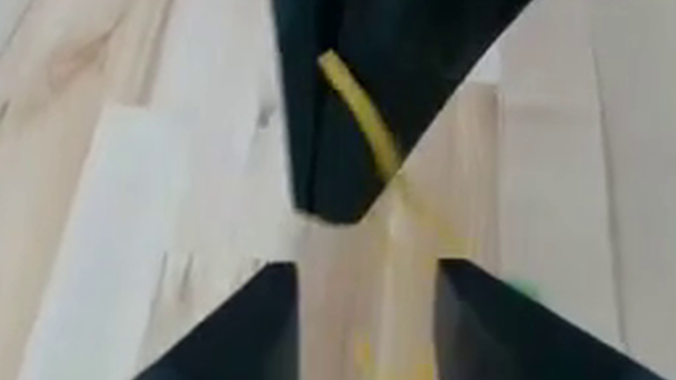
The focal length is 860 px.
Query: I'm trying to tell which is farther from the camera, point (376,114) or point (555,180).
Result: point (555,180)
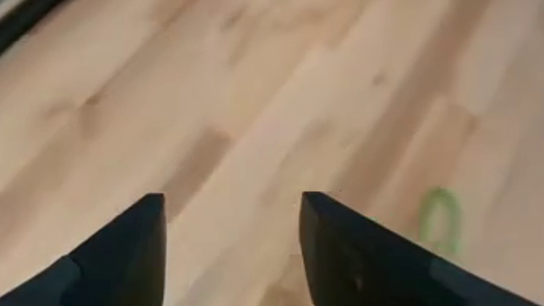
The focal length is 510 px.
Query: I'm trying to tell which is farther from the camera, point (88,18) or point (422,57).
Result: point (422,57)
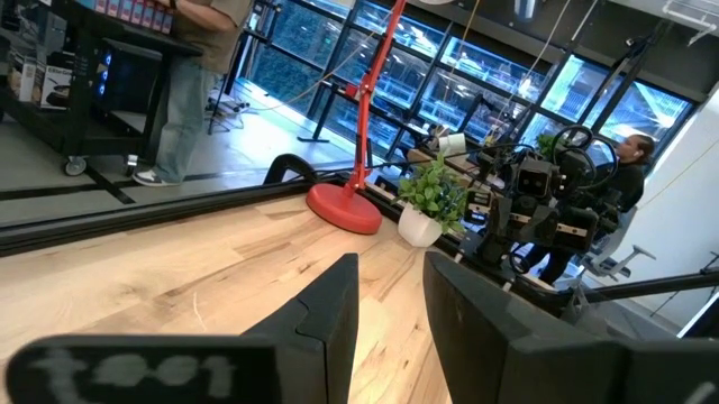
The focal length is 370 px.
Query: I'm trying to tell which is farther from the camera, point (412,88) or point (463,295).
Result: point (412,88)
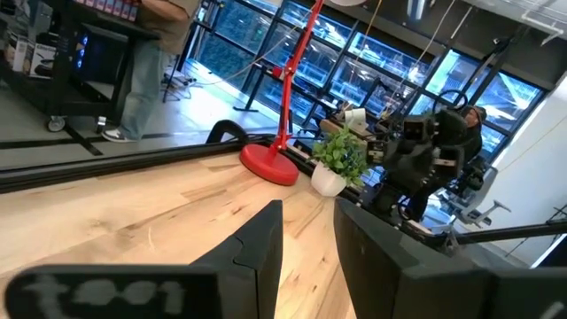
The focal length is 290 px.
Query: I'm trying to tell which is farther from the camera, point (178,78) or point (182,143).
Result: point (178,78)
